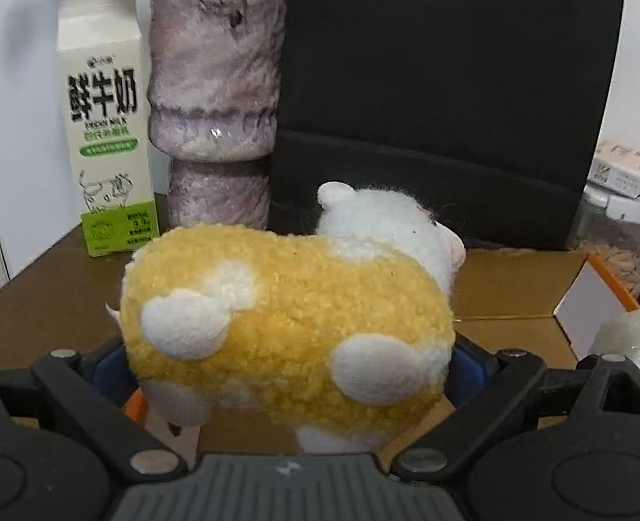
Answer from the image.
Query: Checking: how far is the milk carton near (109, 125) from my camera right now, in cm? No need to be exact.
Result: It's about 34 centimetres away.
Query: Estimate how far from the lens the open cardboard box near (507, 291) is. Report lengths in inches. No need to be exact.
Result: The open cardboard box near (507, 291) sits about 14 inches away.
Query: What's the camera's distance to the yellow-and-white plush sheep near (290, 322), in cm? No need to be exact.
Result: 10 centimetres or so.
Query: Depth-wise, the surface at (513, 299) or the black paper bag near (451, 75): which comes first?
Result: The black paper bag near (451, 75) is closer to the camera.
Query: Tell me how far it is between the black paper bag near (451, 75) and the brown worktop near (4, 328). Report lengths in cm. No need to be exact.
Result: That's roughly 40 centimetres.
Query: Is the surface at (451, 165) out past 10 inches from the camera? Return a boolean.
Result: true
